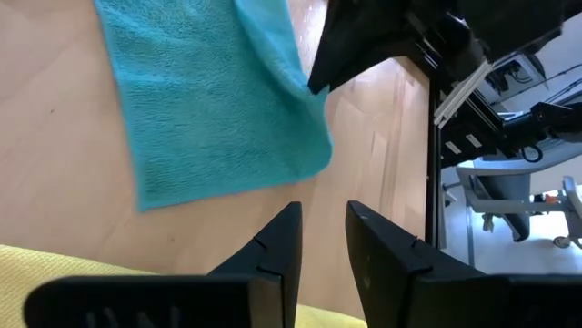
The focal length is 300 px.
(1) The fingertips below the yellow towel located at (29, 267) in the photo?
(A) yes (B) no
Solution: B
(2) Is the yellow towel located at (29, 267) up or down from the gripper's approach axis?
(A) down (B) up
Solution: A
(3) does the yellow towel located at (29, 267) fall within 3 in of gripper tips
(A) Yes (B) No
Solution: B
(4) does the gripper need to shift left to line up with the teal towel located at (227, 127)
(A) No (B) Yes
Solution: B
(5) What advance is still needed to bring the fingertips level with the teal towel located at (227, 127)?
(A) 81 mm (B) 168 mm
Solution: B
